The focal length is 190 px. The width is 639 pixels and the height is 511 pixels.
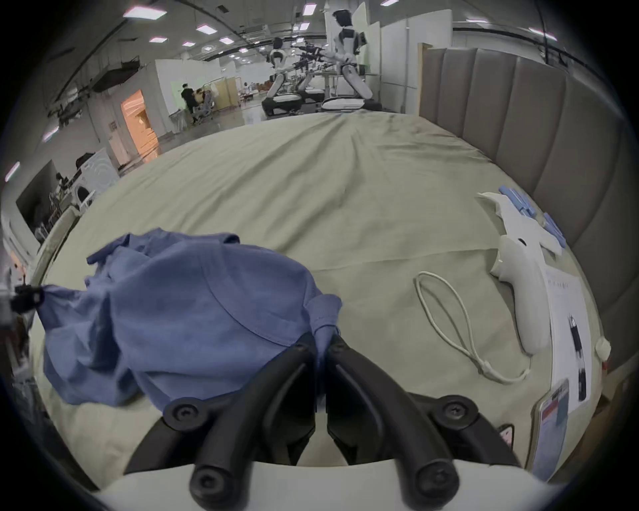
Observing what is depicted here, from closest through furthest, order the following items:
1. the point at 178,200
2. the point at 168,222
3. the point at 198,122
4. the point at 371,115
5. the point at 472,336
the point at 472,336 < the point at 168,222 < the point at 178,200 < the point at 371,115 < the point at 198,122

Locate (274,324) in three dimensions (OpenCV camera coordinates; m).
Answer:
(-0.031, 0.047, 0.124)

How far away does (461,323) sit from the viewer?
0.13 m

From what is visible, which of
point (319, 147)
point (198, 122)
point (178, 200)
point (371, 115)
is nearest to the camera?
point (178, 200)

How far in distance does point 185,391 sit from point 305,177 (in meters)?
0.30

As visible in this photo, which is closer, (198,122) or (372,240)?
(372,240)

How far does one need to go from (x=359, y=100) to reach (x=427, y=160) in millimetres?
2108

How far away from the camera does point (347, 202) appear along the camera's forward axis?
22.7 centimetres

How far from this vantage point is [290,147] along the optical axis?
0.37 meters

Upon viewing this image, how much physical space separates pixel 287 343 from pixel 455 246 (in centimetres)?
19.5

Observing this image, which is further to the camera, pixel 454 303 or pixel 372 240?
pixel 372 240

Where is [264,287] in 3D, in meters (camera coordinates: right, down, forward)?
(-0.041, 0.023, 0.136)

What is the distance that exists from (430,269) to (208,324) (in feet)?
0.65

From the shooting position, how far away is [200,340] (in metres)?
0.12

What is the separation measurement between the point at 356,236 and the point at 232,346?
0.15 meters

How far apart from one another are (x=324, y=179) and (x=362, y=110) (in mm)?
687

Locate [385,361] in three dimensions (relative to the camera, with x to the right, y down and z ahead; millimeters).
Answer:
(48, 77, 119)

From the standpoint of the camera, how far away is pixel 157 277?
128 millimetres

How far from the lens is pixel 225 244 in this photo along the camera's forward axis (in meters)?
0.15

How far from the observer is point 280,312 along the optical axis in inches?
5.02

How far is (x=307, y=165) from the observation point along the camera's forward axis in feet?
0.98

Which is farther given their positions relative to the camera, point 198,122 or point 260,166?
point 198,122

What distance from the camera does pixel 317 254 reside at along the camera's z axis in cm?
18.2
